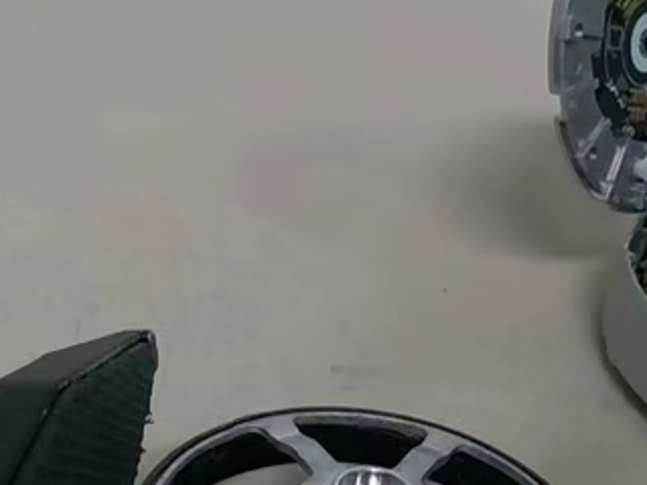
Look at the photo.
What is the direct line distance between the surface at <116, 199> and the surface at <623, 197>?
A: 47 mm
B: 85 mm
C: 26 mm
D: 154 mm
-> D
Measure the straight-line distance from the surface at <353, 453> to the surface at <607, 169>.
A: 49 mm
B: 103 mm
C: 23 mm
D: 11 mm
-> B
How far are the surface at <177, 260> and the surface at <232, 171> from each other?
A: 25 mm
B: 12 mm
C: 51 mm
-> C
By what amount is the surface at <232, 171> deeper than the surface at <607, 169>?
A: 66 mm
B: 36 mm
-> A
Give me the depth of the surface at <629, 362>.
A: 196 mm
B: 305 mm
-> A
Tell me if the surface at <116, 199> is nearer to the camera than 100 mm.
A: Yes
B: No
-> B
Is the surface at <623, 197> less than 90 mm from the camera?
A: No
B: Yes
-> A
the surface at <353, 453> or the surface at <177, 260> nearer to camera
A: the surface at <353, 453>
B: the surface at <177, 260>
-> A
